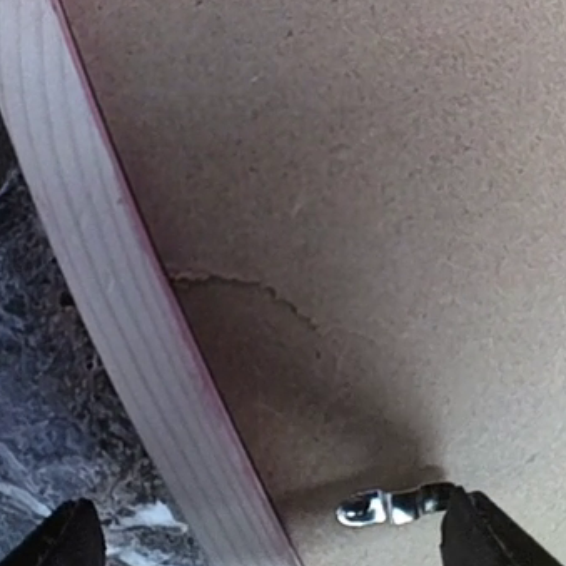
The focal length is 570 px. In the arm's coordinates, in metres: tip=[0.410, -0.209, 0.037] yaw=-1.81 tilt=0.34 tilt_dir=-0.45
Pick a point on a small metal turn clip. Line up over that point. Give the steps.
Small metal turn clip: pixel (369, 508)
Where the gripper would land: (266, 477)
Gap right in the image ~ 0.022 m
Gap up in the image ~ -0.009 m
Image right, in the arm's axes = (cos(yaw), sin(yaw)) = (cos(-1.81), sin(-1.81)) = (-0.237, -0.972)
Image up, in the arm's axes = (-sin(yaw), cos(yaw)) = (0.972, -0.237)
Move = gap right * image right + gap up * image up = 0.022 * (-0.237, -0.972) + (-0.009) * (0.972, -0.237) = (-0.014, -0.019) m
Goal = tip + move = (0.410, -0.209) + (-0.014, -0.019) = (0.396, -0.228) m
Distance to move = sqrt((-0.014)**2 + (-0.019)**2) = 0.024 m
Lined up already (within 0.02 m)? 0.024 >= 0.02, so no
